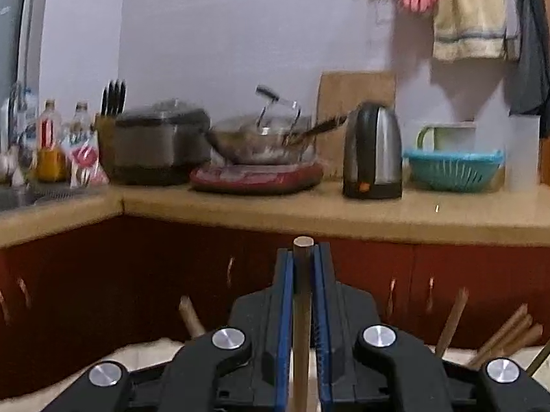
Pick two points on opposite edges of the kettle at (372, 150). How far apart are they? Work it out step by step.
Actual size: about 14.2 cm
Endpoints: (344, 150), (402, 150)
Apparent size = 402 - 344 = 58 px
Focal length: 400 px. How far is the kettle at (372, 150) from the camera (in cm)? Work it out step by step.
Distance = focal length * actual size / apparent size = 400 * 14.2 / 58 = 97.9 cm
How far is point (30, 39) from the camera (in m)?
1.241
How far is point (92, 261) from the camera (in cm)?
85.5
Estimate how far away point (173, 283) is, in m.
0.938
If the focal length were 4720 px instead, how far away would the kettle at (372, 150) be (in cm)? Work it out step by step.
Distance = focal length * actual size / apparent size = 4720 * 14.2 / 58 = 1155.6 cm
